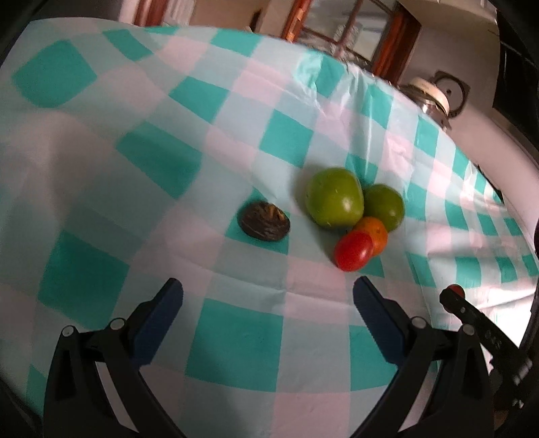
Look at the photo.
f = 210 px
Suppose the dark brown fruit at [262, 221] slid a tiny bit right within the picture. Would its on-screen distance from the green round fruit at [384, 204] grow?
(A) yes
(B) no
(B)
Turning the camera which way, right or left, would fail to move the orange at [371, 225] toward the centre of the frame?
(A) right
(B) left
(B)
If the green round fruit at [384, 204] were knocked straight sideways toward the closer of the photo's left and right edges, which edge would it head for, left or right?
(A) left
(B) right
(B)
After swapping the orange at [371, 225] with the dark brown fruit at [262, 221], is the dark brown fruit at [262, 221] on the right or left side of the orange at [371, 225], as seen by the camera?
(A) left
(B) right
(B)
